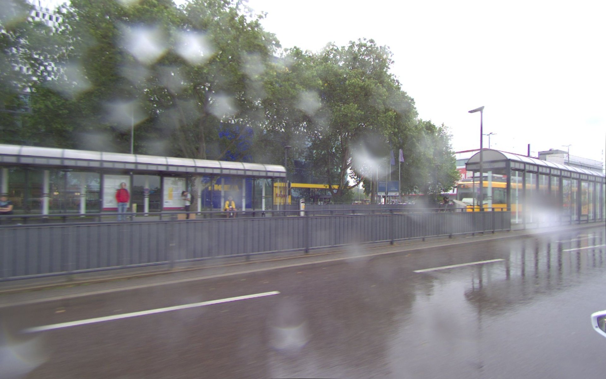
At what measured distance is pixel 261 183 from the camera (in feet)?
66.8

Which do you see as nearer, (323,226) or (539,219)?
(323,226)

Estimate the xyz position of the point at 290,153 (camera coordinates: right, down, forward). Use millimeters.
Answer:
(-1562, -3990, 33307)

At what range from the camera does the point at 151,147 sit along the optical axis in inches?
1013

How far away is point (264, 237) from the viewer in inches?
255

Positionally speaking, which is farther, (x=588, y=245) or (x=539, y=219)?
(x=539, y=219)

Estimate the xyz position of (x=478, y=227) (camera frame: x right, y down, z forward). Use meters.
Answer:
(6.19, 1.22, 11.13)

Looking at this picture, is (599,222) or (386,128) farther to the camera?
(386,128)

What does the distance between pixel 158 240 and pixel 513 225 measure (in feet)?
45.6

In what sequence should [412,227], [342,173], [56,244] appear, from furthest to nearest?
1. [342,173]
2. [412,227]
3. [56,244]

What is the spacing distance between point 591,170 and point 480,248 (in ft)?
45.3

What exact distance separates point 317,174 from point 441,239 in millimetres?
33874

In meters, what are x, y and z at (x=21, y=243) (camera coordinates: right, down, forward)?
(-3.92, 0.69, 4.30)

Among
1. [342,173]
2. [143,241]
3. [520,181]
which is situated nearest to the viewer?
[143,241]

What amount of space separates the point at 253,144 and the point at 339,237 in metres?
25.7

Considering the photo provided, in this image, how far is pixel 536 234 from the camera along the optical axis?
11925 millimetres

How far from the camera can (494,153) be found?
12997mm

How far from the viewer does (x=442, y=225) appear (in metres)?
9.99

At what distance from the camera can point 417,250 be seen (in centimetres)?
809

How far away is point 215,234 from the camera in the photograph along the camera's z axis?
581 cm

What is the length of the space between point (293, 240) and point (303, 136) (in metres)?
29.4

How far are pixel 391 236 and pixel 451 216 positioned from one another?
120 inches

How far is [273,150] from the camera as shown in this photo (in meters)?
33.5
